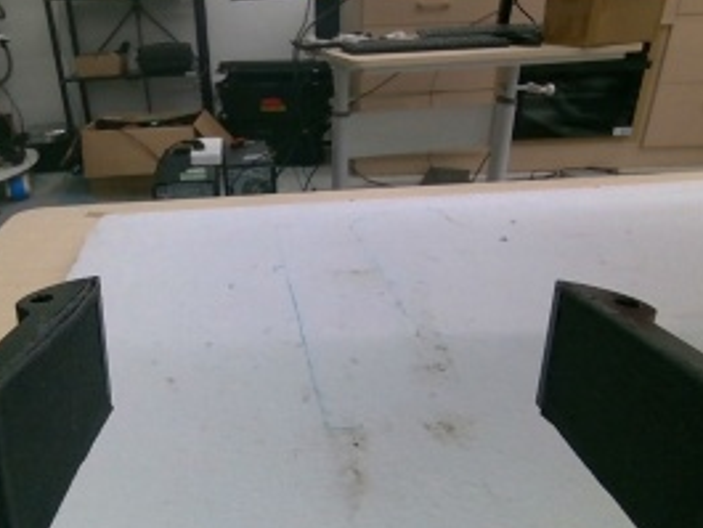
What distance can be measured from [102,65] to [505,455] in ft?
10.050

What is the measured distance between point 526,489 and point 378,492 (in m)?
0.049

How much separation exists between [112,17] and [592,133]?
2551mm

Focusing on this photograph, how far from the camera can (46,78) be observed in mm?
2923

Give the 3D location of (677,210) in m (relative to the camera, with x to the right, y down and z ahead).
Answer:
(0.233, -0.038, 0.454)

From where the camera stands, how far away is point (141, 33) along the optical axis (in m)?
3.084

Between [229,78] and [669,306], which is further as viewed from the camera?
[229,78]

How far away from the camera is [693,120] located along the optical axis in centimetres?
295.2

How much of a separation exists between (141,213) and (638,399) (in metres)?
0.419

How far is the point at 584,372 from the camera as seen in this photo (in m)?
0.097

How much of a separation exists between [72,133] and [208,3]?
996mm

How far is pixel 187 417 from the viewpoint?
0.223 m

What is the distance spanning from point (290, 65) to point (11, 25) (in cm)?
150.7

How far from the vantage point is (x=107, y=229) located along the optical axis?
417mm

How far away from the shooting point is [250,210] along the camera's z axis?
0.452 metres

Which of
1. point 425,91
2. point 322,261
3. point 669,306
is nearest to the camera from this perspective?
point 669,306

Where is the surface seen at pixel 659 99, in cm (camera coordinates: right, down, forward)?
(139.4, -75.3, 289.1)

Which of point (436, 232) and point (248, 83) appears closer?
point (436, 232)

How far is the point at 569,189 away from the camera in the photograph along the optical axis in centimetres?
50.4

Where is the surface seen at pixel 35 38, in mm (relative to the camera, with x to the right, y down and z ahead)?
(-1654, -1190, 2847)

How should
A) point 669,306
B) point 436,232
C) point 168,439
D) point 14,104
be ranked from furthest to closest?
point 14,104 → point 436,232 → point 669,306 → point 168,439

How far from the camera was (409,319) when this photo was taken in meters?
0.301

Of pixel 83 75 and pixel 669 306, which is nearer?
pixel 669 306
